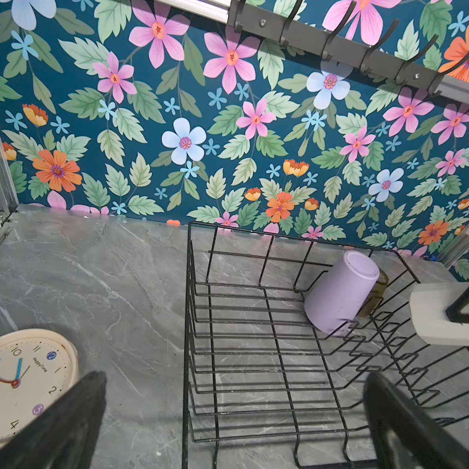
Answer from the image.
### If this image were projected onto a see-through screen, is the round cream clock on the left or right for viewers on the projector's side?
left

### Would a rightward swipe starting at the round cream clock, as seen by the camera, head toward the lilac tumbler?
yes

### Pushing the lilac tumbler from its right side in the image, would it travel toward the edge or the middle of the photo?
the middle

